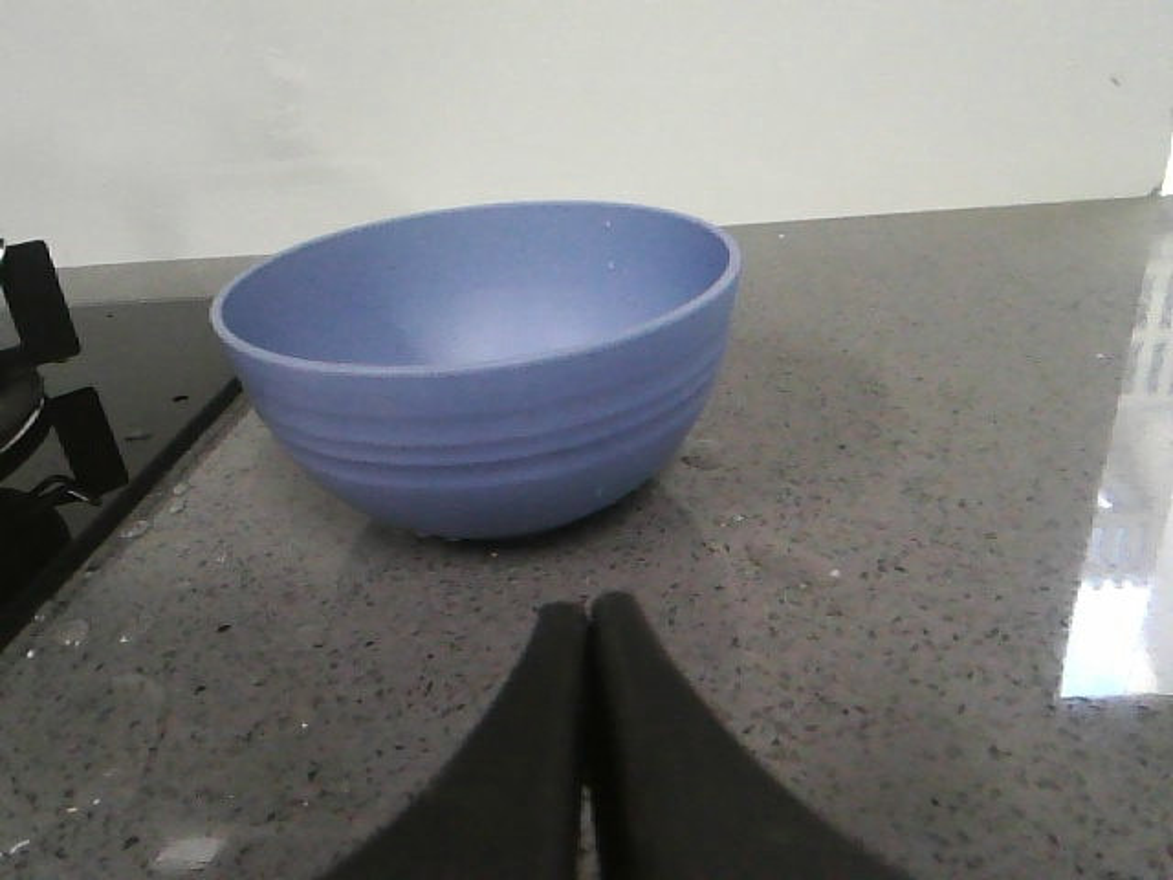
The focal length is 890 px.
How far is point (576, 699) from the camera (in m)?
0.087
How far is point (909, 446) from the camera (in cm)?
29.6
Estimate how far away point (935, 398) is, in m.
0.326
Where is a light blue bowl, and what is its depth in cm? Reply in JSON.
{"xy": [482, 371], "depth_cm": 19.7}
